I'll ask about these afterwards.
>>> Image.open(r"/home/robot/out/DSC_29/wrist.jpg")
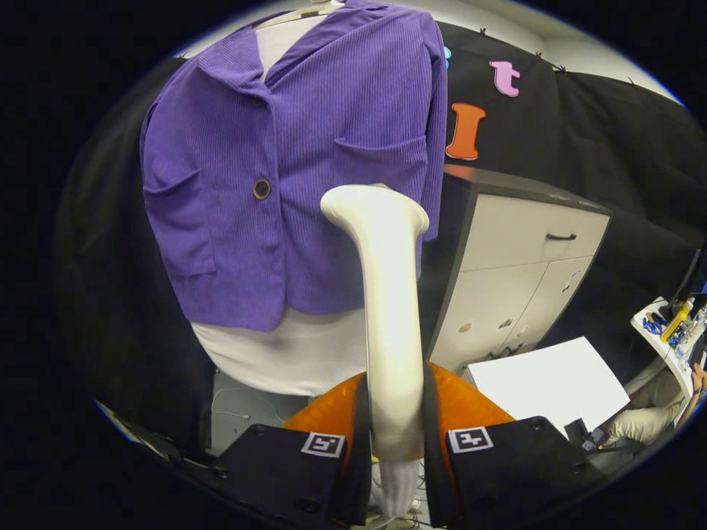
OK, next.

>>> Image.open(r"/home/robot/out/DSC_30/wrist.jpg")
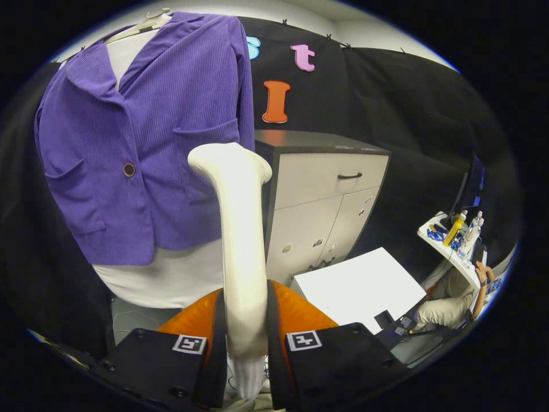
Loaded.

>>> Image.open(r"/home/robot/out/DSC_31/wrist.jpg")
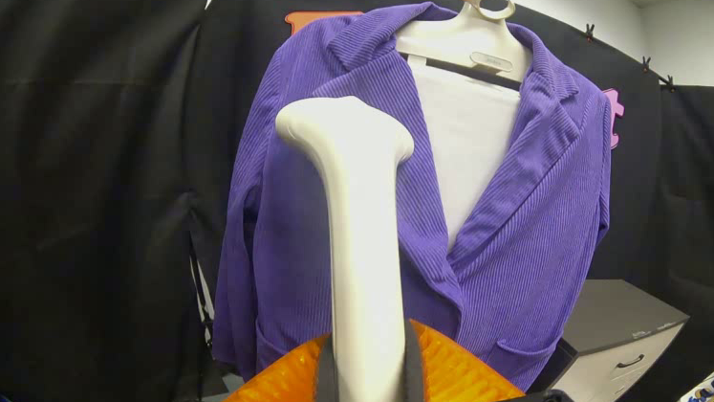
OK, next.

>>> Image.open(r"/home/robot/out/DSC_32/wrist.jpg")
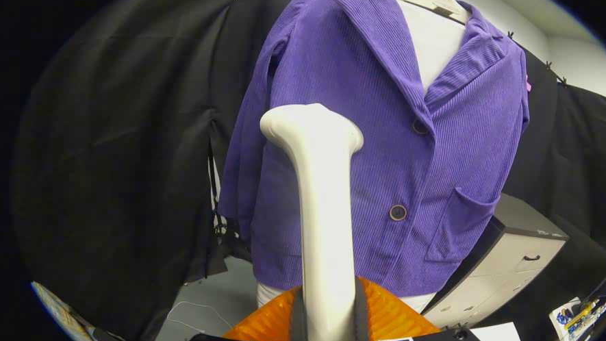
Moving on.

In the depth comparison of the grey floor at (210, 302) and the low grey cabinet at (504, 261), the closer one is the low grey cabinet.
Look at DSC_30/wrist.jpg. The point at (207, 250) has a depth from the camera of 348 mm.
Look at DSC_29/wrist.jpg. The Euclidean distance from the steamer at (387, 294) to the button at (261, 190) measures 202 mm.
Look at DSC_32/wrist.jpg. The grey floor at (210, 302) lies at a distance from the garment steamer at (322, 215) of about 1332 mm.
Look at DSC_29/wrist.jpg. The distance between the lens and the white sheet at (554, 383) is 423 mm.
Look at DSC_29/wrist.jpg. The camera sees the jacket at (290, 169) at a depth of 242 mm.
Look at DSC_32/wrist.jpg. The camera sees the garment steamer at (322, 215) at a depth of 125 mm.
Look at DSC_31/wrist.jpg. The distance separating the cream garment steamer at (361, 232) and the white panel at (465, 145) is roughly 215 mm.
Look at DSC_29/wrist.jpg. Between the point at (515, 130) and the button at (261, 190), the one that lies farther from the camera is the point at (515, 130).
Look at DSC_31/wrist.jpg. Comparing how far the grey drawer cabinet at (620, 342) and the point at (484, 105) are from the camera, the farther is the grey drawer cabinet at (620, 342).
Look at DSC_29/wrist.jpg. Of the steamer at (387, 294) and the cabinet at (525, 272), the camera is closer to the steamer.
